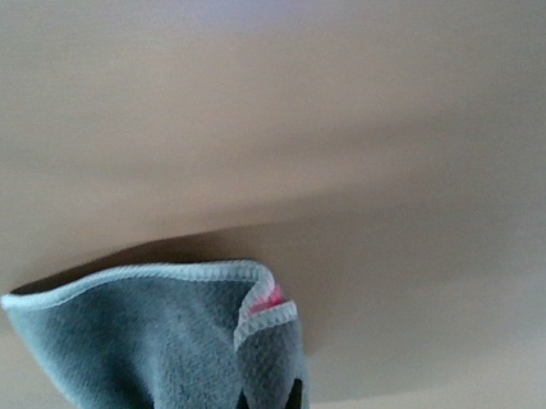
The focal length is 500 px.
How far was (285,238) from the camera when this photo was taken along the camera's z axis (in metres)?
0.180

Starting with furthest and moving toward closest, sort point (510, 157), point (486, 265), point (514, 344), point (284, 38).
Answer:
point (514, 344), point (486, 265), point (510, 157), point (284, 38)

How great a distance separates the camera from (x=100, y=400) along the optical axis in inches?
7.58

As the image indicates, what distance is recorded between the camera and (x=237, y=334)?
13.4 cm

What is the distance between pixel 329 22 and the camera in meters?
0.136

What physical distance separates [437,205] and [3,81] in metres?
0.141

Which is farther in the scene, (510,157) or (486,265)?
(486,265)

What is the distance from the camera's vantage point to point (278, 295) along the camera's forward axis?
5.79 inches

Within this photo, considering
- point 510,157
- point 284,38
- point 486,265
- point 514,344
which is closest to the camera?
point 284,38

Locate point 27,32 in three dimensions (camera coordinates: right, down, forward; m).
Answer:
(-0.064, -0.045, 0.136)

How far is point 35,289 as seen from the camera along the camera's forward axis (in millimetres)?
191

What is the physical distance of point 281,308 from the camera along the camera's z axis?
136 millimetres

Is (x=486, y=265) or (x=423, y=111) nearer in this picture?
(x=423, y=111)

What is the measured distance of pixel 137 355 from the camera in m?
0.187

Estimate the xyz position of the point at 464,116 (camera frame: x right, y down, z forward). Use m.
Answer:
(0.061, -0.028, 0.153)

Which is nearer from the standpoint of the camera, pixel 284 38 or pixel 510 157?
pixel 284 38

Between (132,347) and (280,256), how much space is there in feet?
0.213

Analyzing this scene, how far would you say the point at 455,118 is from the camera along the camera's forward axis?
6.05 inches

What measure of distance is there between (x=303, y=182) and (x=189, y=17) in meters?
0.062

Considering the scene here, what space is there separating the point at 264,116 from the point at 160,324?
0.278 feet

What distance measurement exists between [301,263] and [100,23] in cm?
10.4

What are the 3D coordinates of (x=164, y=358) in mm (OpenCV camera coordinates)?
(-40, 57, 184)

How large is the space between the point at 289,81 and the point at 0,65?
0.260 ft
